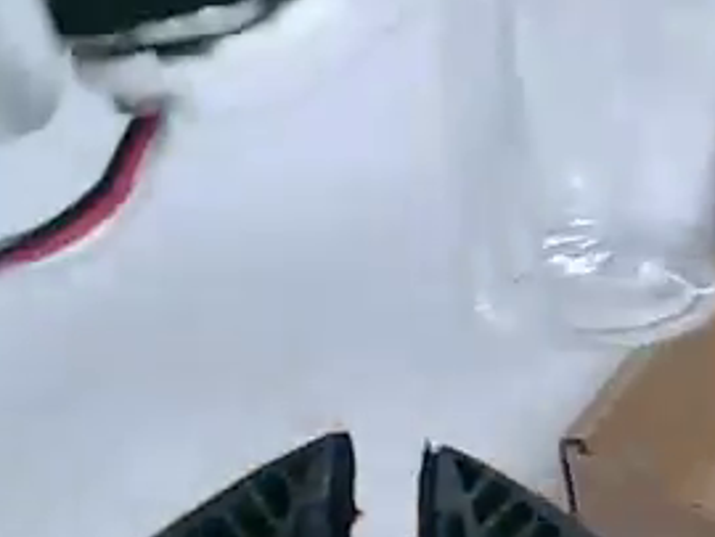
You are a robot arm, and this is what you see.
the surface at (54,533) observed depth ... 12.9 inches
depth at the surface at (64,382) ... 14.9 inches
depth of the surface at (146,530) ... 12.6 inches
